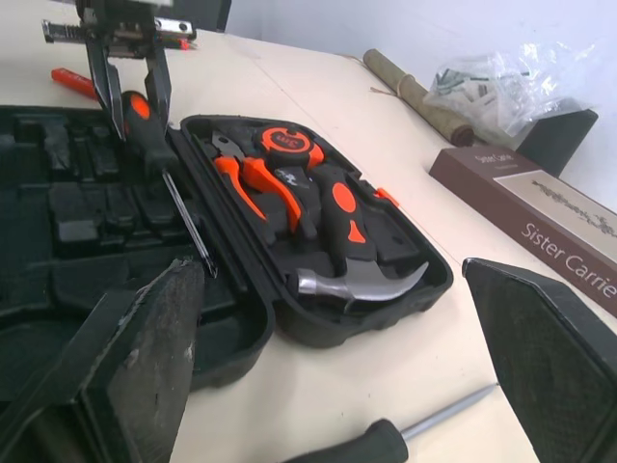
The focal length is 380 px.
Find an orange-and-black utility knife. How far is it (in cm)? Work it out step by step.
Position in the image: (287, 147)
Opposite edges: (258, 147), (319, 147)
Apparent size = 319 - 258 = 61 px
Physical size ≈ 5.9 cm
Distance = focal length × physical size / apparent size = 380 × 5.9 / 61 = 36.8 cm
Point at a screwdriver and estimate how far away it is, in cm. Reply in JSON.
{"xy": [145, 132], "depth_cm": 27.0}
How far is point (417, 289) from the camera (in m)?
0.253
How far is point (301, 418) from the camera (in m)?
0.184
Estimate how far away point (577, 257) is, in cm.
36.1
